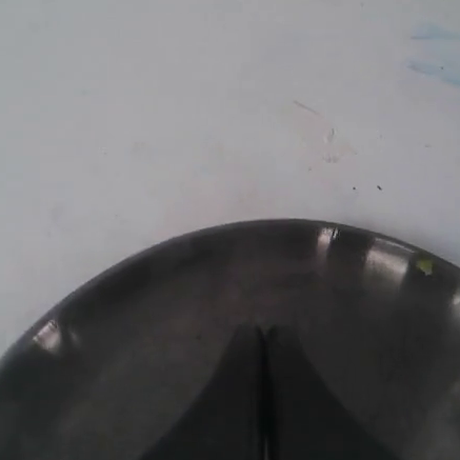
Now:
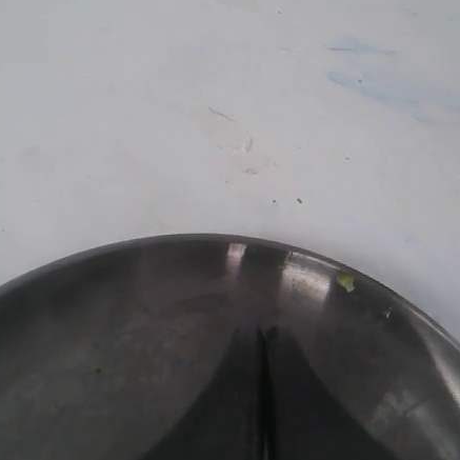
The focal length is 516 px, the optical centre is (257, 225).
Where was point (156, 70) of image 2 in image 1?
[244, 66]
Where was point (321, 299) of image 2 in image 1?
[399, 280]
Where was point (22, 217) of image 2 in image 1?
[134, 203]
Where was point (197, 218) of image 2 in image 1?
[283, 204]
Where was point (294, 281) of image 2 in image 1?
[374, 264]
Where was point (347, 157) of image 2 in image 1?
[427, 145]
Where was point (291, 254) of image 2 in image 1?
[373, 238]
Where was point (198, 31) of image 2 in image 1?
[282, 26]
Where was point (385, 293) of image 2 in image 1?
out of view
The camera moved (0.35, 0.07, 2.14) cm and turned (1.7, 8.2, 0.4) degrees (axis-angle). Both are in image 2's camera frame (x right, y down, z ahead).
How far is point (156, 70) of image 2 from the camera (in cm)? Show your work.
In image 1: (244, 66)
Lens distortion: small
Without the rotation = (244, 66) rotated by (-1.7, -8.2, -0.4) degrees = (169, 81)
Disparity in x = 169 - 156 = 13 px
Pixels from centre = 169 - 257 = -88 px
Depth = (focal length * move right - pixels from centre * move ahead) / disparity = (516 * 0.35 - (-88) * 2.14) / 13 = (180.6 - (-188.32)) / 13 = 368.92 / 13 = 28.4 cm
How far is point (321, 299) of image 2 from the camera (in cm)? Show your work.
In image 1: (399, 280)
Lens distortion: small
Without the rotation = (399, 280) rotated by (-1.7, -8.2, -0.4) degrees = (323, 293)
Disparity in y = 293 - 299 = -6 px, too small to triangulate
Depth: about 22.9 cm
